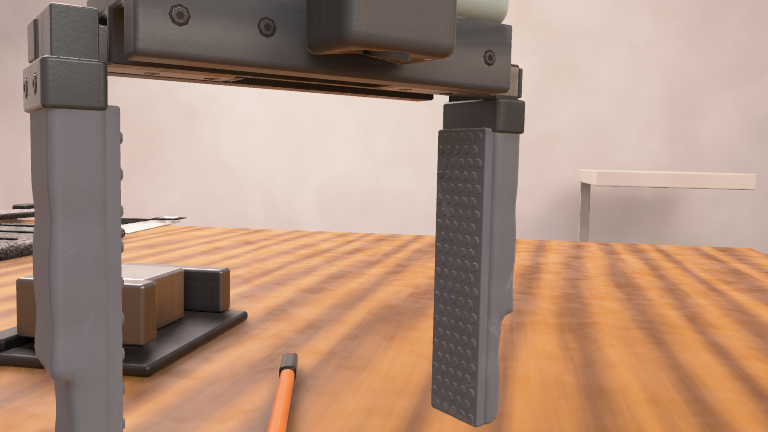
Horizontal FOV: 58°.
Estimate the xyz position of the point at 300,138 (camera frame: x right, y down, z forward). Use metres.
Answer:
(-0.310, -0.288, 2.585)

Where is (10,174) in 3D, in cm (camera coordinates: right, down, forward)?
(-150.7, -16.7, 281.2)

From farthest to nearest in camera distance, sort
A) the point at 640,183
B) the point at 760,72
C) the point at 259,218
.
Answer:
the point at 259,218 > the point at 760,72 > the point at 640,183

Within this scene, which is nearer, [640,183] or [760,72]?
[640,183]

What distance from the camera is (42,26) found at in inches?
6.12

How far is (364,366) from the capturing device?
446 millimetres

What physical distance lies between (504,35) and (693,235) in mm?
2386

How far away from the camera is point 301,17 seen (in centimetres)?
16.9

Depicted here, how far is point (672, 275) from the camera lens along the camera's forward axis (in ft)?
2.786

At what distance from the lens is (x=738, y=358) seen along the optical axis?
483 millimetres

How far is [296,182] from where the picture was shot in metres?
2.600

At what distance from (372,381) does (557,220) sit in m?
2.117

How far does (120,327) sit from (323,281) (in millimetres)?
597

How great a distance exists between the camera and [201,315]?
1.790 feet

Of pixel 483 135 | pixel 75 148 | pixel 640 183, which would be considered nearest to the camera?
pixel 75 148

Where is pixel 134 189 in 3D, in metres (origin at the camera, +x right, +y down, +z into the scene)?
(-0.974, -0.103, 2.719)

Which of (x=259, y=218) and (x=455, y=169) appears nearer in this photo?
(x=455, y=169)

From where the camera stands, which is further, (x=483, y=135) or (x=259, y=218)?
(x=259, y=218)

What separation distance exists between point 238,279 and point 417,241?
0.454 m

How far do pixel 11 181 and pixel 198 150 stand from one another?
2.683 ft

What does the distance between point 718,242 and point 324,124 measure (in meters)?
1.430

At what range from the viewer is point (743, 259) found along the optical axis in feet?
3.325

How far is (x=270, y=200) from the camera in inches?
103.28
